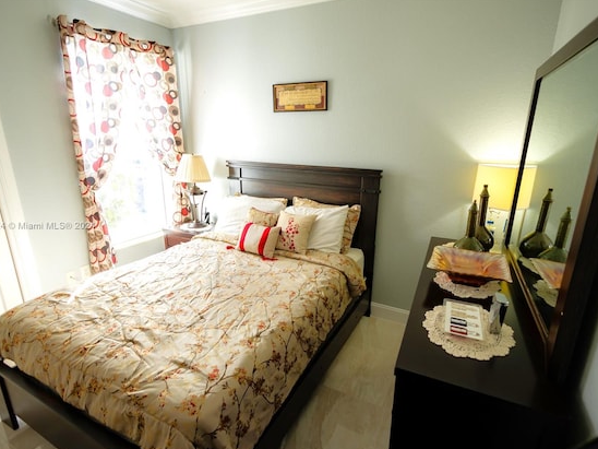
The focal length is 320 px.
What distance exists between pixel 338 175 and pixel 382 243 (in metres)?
0.69

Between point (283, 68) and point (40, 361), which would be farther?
point (283, 68)

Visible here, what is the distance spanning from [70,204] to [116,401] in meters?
2.08

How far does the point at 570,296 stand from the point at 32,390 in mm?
2155

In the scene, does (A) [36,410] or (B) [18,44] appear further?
(B) [18,44]

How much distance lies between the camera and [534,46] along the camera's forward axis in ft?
6.35

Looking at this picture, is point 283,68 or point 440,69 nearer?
point 440,69

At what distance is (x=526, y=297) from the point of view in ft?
4.14

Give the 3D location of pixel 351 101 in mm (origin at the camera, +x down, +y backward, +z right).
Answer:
(-1003, -2565, 432)

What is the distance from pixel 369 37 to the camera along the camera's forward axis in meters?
2.39

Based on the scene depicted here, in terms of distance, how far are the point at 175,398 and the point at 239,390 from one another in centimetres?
23

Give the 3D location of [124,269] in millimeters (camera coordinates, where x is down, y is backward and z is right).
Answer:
(314, -2231, -1219)

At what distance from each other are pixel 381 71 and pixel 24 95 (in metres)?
2.61

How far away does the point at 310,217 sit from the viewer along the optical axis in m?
2.49

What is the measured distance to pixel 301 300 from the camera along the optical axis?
180cm

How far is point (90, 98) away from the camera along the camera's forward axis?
8.58 ft

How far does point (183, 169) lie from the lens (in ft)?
10.3

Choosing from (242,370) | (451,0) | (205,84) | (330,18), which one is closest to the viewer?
(242,370)

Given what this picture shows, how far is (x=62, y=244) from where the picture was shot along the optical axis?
264cm

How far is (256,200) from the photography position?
2.91 meters

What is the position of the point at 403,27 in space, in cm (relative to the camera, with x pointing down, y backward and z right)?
(-142, -227, 75)

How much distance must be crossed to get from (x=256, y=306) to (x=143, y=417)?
0.73 meters

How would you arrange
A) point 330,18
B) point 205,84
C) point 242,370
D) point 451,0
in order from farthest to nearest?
point 205,84
point 330,18
point 451,0
point 242,370
